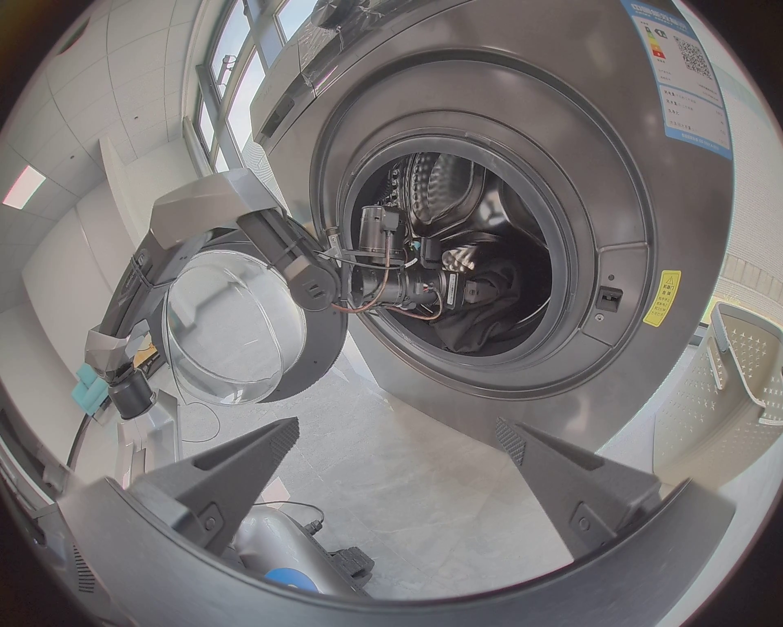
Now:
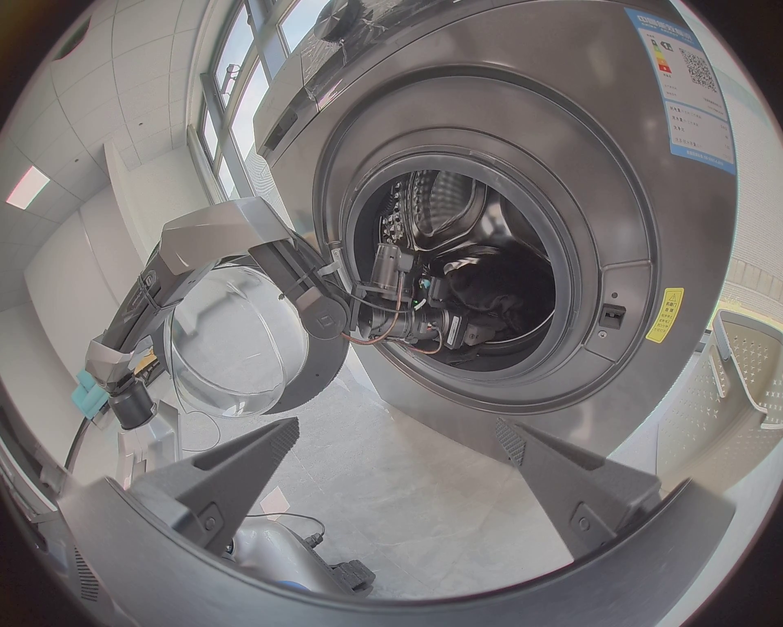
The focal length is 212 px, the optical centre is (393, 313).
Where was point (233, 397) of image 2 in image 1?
[232, 385]
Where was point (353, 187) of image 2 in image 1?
[350, 172]
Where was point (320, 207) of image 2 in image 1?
[317, 193]
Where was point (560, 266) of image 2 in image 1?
[557, 248]
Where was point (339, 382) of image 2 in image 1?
[337, 372]
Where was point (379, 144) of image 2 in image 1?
[376, 128]
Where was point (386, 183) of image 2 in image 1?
[383, 166]
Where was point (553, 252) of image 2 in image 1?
[549, 233]
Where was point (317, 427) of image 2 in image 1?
[315, 416]
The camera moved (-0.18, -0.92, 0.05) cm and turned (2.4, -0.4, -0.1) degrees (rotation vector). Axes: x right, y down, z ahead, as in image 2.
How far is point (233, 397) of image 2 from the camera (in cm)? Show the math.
Match in image 1: (232, 385)
Lens distortion: too large to triangulate
Depth ≈ 29.6 cm
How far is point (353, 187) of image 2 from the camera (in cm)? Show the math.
Match in image 1: (350, 172)
Lens distortion: too large to triangulate
Depth ≈ 23.9 cm
